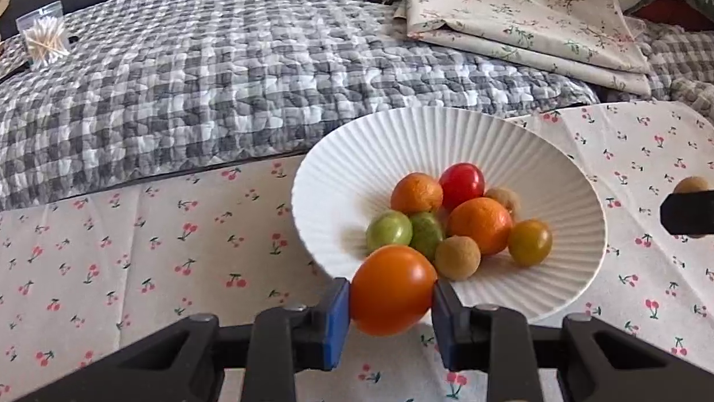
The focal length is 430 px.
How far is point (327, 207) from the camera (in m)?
0.283
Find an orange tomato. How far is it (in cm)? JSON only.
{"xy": [393, 289], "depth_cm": 14.6}
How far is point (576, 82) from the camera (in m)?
0.441
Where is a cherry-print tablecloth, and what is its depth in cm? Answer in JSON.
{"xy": [111, 261], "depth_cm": 27.6}
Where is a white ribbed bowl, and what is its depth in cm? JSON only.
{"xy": [437, 140], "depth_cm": 35.3}
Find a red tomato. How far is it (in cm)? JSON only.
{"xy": [461, 184], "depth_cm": 30.1}
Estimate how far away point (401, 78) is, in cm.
40.4
